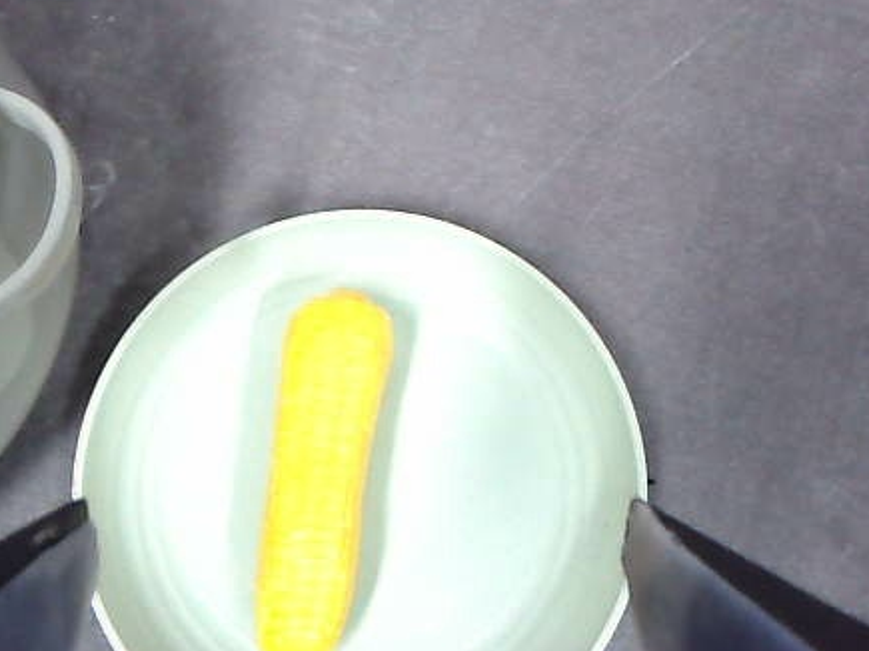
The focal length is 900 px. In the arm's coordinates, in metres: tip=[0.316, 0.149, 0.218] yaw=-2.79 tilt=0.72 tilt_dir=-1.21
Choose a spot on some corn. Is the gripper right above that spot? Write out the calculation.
Corn: at (322, 472)
Where the gripper would land: (358, 612)
Error right in the picture ≈ -0.013 m
Error up in the picture ≈ 0.043 m
Picture right, in the arm's axes = (cos(yaw), sin(yaw)) = (cos(-2.79), sin(-2.79)) = (-0.939, -0.344)
Picture up, in the arm's axes = (-sin(yaw), cos(yaw)) = (0.344, -0.939)
Move = error right * picture right + error up * picture up = -0.013 * (-0.939, -0.344) + 0.043 * (0.344, -0.939) = (0.027, -0.036) m
Goal = tip + move = (0.316, 0.149) + (0.027, -0.036) = (0.343, 0.113) m
Distance to move = sqrt(0.027^2 + (-0.036)^2) = 0.045 m
Lined up (within 0.02 m)? 0.045 >= 0.02, so no
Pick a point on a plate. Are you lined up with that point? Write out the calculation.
Plate: at (506, 472)
Where the gripper would land: (358, 612)
Error right in the picture ≈ 0.055 m
Error up in the picture ≈ 0.051 m
Picture right, in the arm's axes = (cos(yaw), sin(yaw)) = (cos(-2.79), sin(-2.79)) = (-0.939, -0.344)
Picture up, in the arm's axes = (-sin(yaw), cos(yaw)) = (0.344, -0.939)
Move = error right * picture right + error up * picture up = 0.055 * (-0.939, -0.344) + 0.051 * (0.344, -0.939) = (-0.034, -0.067) m
Goal = tip + move = (0.316, 0.149) + (-0.034, -0.067) = (0.282, 0.082) m
Distance to move = sqrt((-0.034)^2 + (-0.067)^2) = 0.075 m
Lined up (within 0.02 m)? 0.075 >= 0.02, so no
